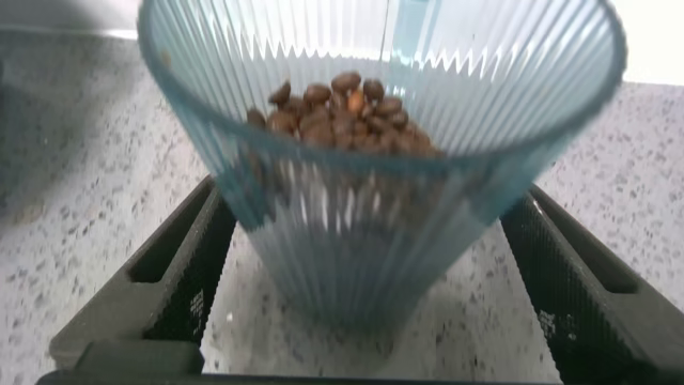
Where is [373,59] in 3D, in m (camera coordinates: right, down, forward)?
(0.013, -0.054, 0.137)

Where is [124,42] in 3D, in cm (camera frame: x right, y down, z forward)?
(-14.7, -10.5, 23.5)

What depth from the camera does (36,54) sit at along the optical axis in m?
0.226

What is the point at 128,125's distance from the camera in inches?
7.53

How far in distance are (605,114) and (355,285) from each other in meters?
0.215

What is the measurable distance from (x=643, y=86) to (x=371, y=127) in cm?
22.2

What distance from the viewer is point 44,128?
188mm

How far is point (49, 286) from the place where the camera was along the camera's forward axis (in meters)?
0.139

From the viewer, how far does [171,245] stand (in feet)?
0.291

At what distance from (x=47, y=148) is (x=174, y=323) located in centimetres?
16.6

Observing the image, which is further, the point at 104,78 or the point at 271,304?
the point at 104,78

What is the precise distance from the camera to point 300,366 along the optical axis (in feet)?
0.409

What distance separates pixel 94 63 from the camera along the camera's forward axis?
222 millimetres

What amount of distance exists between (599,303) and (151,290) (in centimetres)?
9.6

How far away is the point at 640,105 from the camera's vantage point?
0.711ft

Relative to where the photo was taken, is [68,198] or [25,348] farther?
[68,198]

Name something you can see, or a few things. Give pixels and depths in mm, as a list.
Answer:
- beans [341, 107]: 119 mm

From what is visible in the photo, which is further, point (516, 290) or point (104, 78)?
point (104, 78)
